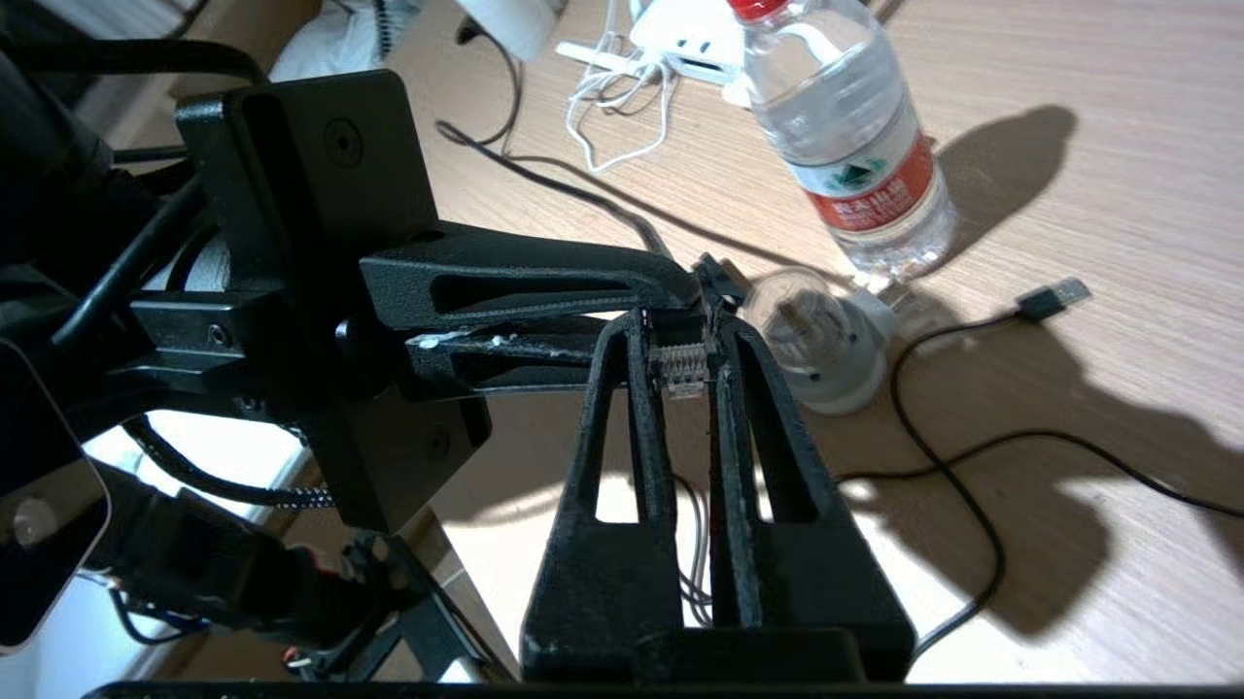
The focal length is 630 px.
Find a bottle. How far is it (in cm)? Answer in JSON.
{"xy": [846, 147], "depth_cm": 28.2}
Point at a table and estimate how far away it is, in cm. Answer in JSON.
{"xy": [1069, 176], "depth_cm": 33.2}
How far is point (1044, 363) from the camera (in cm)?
30.4
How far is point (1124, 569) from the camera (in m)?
0.256
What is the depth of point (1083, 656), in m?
0.252
